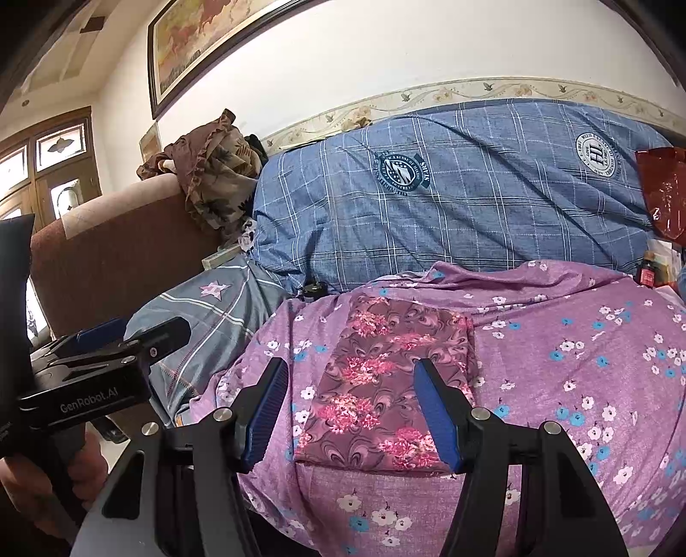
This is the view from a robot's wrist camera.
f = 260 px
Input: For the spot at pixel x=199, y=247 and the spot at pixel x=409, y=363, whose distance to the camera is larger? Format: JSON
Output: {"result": "spot at pixel x=199, y=247"}
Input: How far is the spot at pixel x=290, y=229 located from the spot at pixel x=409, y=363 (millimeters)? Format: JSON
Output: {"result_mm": 566}
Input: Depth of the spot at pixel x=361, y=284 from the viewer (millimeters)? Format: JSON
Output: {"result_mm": 683}
